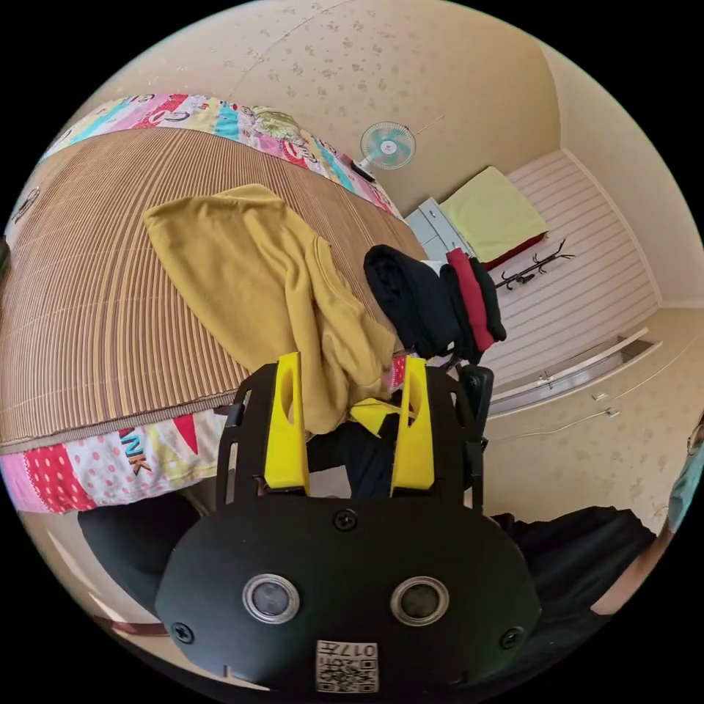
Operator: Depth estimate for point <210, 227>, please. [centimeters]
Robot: Looks like 23.3 cm.
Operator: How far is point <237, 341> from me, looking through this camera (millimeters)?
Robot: Roughly 215 mm.
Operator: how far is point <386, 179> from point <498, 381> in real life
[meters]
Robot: They're about 2.564 m apart.
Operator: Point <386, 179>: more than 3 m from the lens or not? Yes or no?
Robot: no
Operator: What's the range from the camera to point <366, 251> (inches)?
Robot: 22.9 in or so.
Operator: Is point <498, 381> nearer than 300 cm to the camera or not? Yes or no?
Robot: yes
